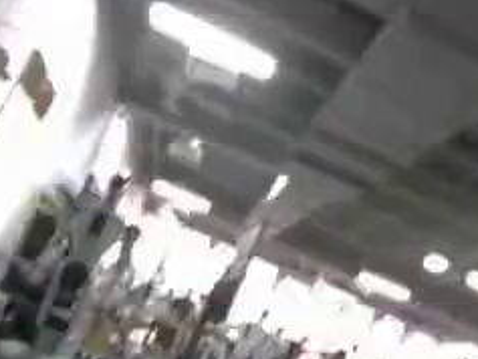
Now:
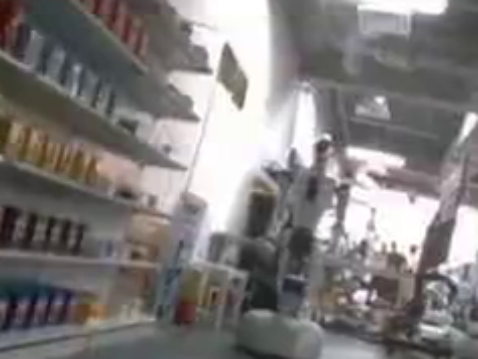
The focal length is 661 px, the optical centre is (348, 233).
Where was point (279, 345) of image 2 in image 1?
out of view
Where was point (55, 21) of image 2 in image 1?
out of view
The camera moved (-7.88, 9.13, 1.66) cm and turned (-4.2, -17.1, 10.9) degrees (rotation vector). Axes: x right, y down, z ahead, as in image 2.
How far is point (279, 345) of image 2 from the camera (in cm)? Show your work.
Match in image 1: out of view, so can't triangulate
Depth by eye ≈ 420.2 cm
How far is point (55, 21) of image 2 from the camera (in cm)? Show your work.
Match in image 1: out of view, so can't triangulate
Depth by eye ≈ 231.6 cm
